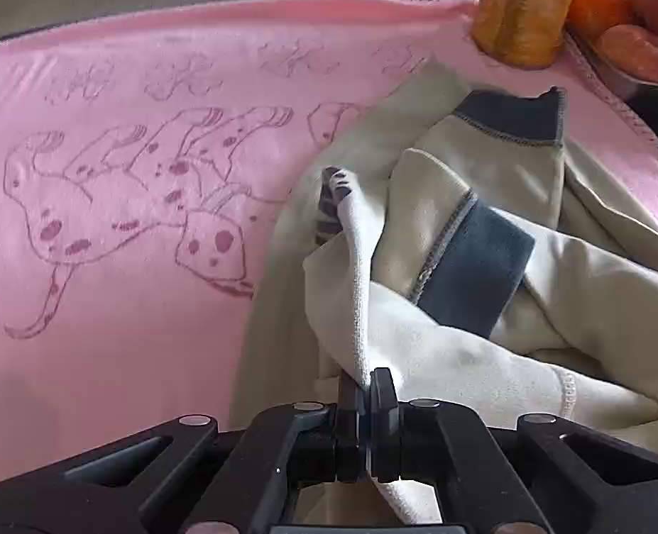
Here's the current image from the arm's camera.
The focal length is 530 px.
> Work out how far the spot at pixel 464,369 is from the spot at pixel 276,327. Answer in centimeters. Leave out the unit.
10.8
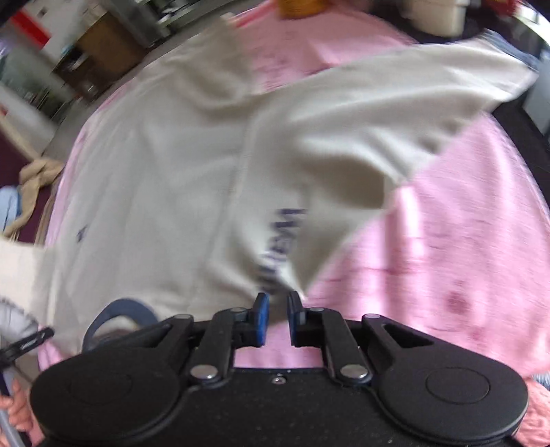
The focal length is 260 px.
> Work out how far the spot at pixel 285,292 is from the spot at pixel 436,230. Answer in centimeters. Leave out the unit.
10.6
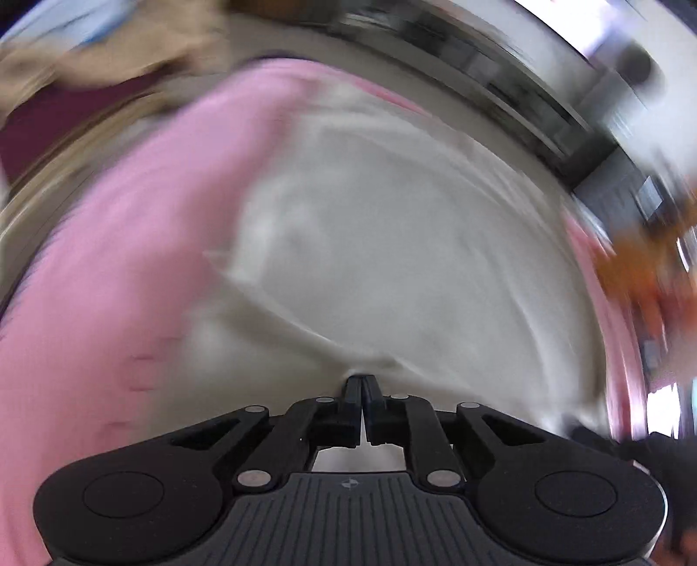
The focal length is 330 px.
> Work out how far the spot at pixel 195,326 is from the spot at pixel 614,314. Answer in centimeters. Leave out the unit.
54.0
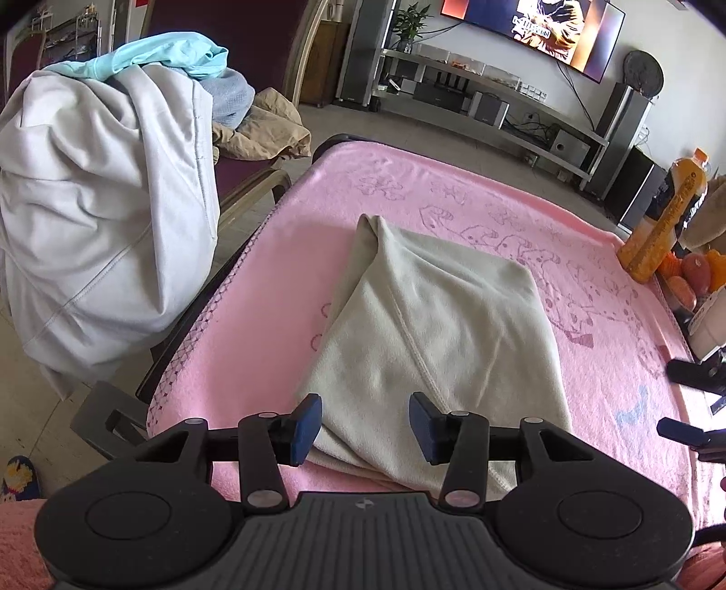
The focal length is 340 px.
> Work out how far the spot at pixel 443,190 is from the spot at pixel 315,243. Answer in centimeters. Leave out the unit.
26.0
